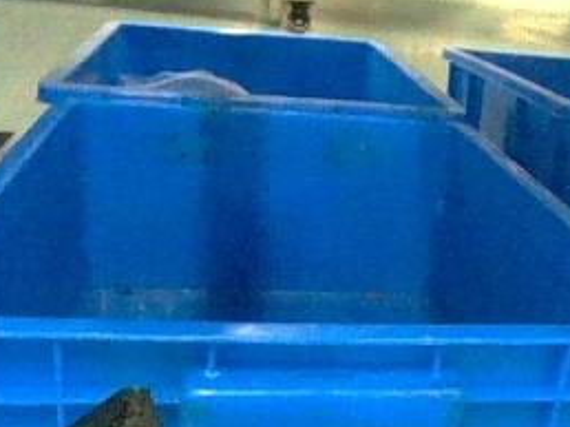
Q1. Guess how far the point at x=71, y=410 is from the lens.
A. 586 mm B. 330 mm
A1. B

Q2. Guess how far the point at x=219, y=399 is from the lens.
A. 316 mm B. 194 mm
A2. A

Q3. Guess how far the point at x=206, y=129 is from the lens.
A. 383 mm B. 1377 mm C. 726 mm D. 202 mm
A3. C

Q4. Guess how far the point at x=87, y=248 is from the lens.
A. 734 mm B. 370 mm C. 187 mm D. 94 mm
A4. A

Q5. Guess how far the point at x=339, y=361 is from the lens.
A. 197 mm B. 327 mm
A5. B

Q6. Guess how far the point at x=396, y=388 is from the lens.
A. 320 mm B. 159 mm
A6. A

